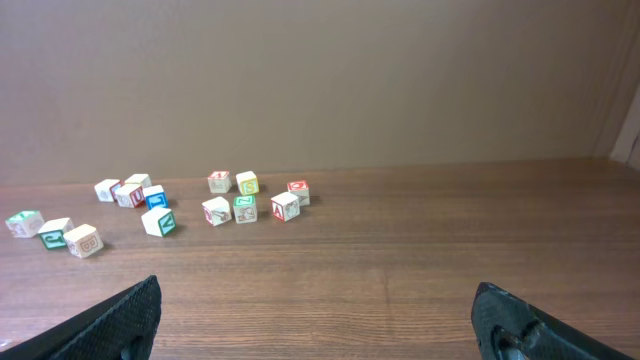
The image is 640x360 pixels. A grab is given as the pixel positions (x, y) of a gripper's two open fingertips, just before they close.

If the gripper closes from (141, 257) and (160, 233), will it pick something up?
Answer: No

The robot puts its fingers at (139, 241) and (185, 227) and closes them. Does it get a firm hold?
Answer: No

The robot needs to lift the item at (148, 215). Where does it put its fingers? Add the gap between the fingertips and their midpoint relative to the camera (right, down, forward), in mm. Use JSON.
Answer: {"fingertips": [[138, 234], [182, 219]], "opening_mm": 61, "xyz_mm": [-226, 69, 469]}

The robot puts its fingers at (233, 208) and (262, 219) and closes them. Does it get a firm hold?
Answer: Yes

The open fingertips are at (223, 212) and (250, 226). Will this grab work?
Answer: No

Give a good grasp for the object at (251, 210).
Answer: [[227, 228], [261, 202]]

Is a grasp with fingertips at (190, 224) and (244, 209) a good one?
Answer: No

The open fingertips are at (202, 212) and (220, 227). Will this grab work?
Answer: Yes

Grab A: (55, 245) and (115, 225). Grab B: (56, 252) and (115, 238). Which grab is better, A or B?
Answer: B

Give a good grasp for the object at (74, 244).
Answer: [[66, 249], [106, 242]]

